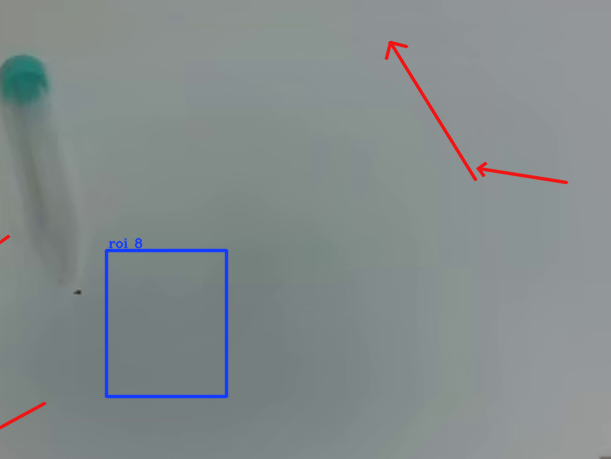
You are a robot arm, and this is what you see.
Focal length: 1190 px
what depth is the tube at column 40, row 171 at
49.1 cm
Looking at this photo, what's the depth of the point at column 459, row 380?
43.2 cm
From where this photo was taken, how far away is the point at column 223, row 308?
44.8 cm
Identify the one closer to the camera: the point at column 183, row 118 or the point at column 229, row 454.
the point at column 229, row 454
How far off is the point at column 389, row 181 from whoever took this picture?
49.4 cm
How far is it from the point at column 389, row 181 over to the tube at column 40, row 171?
14.4 cm
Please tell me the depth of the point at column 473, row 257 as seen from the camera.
46.9 cm
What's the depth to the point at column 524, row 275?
46.4 cm
